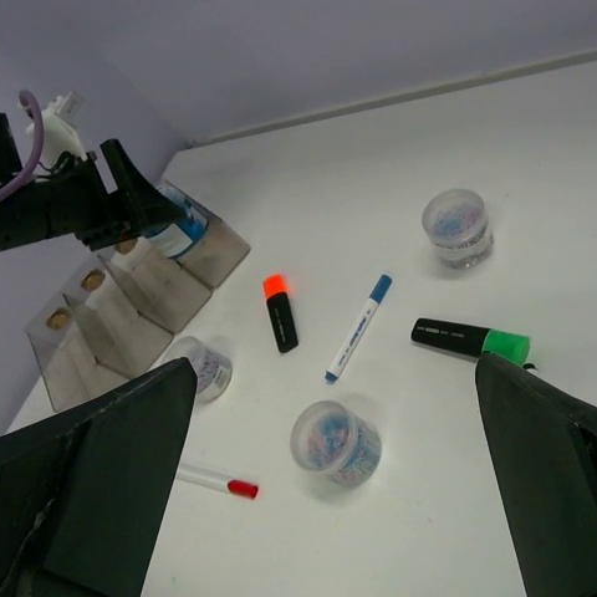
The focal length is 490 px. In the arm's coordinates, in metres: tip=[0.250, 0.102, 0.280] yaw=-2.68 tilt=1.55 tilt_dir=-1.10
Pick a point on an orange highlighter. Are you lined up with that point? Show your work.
Orange highlighter: pixel (276, 291)
Spot straight below the gripper: (533, 542)
Offset right in the picture ≈ -0.219 m
Offset up in the picture ≈ 0.287 m
Picture right, in the arm's axes = (cos(yaw), sin(yaw)) = (cos(-2.68), sin(-2.68)) = (-0.895, -0.445)
Picture up, in the arm's axes = (-sin(yaw), cos(yaw)) = (0.445, -0.895)
Move = offset right × picture right + offset up × picture up = -0.219 × (-0.895, -0.445) + 0.287 × (0.445, -0.895) = (0.324, -0.159) m
Target = tip + move = (0.250, 0.102) + (0.324, -0.159) = (0.574, -0.057) m
Length of the move = √(0.324² + (-0.159)²) = 0.361 m
Lined up (within 0.02 m)? 0.361 ≥ 0.02, so no
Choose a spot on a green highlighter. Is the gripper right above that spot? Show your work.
Green highlighter: pixel (462, 338)
Spot straight below the gripper: (533, 542)
Offset right in the picture ≈ -0.019 m
Offset up in the picture ≈ 0.157 m
Picture right, in the arm's axes = (cos(yaw), sin(yaw)) = (cos(-2.68), sin(-2.68)) = (-0.895, -0.445)
Picture up, in the arm's axes = (-sin(yaw), cos(yaw)) = (0.445, -0.895)
Move = offset right × picture right + offset up × picture up = -0.019 × (-0.895, -0.445) + 0.157 × (0.445, -0.895) = (0.087, -0.132) m
Target = tip + move = (0.250, 0.102) + (0.087, -0.132) = (0.337, -0.030) m
Length of the move = √(0.087² + (-0.132)²) = 0.158 m
Lined up (within 0.02 m)? 0.158 ≥ 0.02, so no
